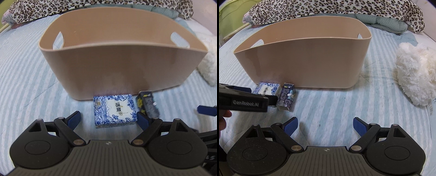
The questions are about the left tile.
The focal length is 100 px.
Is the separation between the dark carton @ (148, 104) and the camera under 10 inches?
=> Yep.
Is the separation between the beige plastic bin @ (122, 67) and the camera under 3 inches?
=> Nope.
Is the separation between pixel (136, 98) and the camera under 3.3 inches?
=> Nope.
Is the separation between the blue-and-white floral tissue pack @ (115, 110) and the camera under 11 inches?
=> Yep.
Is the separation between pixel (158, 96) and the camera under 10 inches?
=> Yep.
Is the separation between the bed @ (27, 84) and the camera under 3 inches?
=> Nope.
